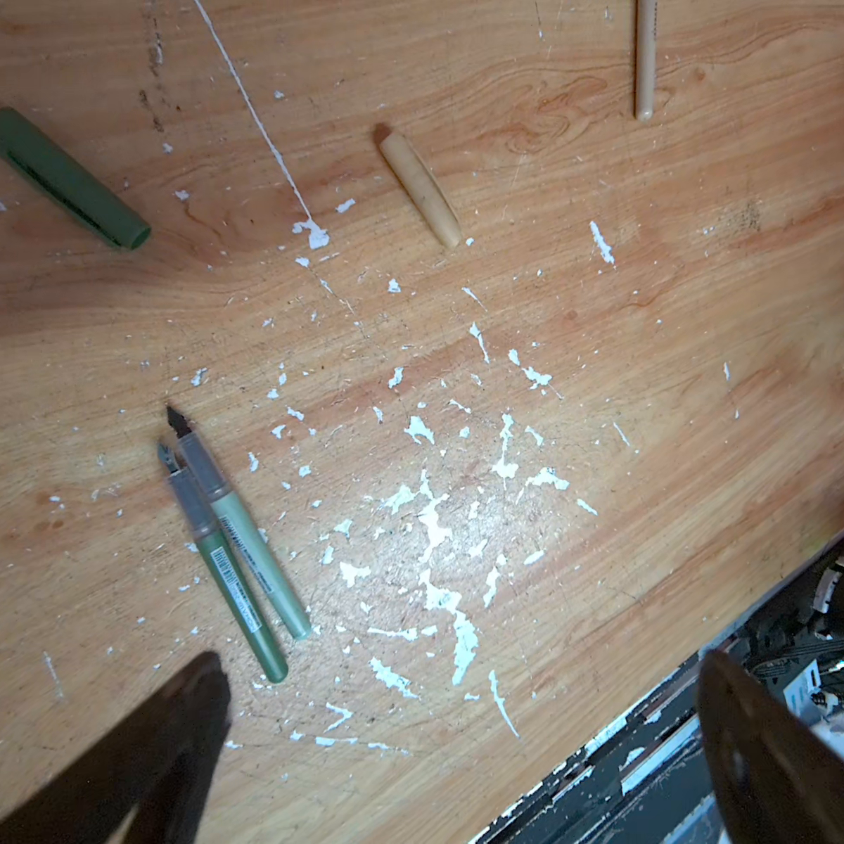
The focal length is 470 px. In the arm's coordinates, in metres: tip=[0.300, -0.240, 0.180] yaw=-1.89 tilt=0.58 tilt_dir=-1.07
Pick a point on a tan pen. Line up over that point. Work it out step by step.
Tan pen: at (645, 83)
Spot straight below the gripper: (326, 495)
Offset right in the picture ≈ 0.197 m
Offset up in the picture ≈ 0.227 m
Picture right, in the arm's axes = (cos(yaw), sin(yaw)) = (cos(-1.89), sin(-1.89)) = (-0.314, -0.949)
Picture up, in the arm's axes = (-sin(yaw), cos(yaw)) = (0.949, -0.314)
Move = offset right × picture right + offset up × picture up = 0.197 × (-0.314, -0.949) + 0.227 × (0.949, -0.314) = (0.154, -0.258) m
Target = tip + move = (0.300, -0.240) + (0.154, -0.258) = (0.454, -0.498) m
Length of the move = √(0.154² + (-0.258)²) = 0.300 m
Lined up to begin with (within 0.02 m)? 0.300 ≥ 0.02, so no
